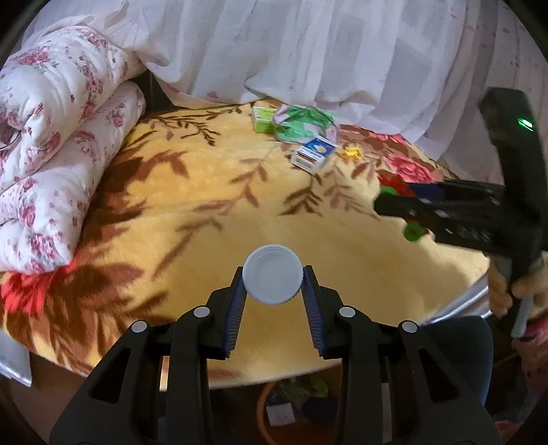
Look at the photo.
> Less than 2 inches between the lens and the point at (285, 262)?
no
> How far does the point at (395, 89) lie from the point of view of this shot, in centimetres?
55.6
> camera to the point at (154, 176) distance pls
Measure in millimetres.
306
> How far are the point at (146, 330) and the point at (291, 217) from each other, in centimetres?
23.0
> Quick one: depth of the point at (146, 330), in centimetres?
6.2
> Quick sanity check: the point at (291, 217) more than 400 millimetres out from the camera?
no
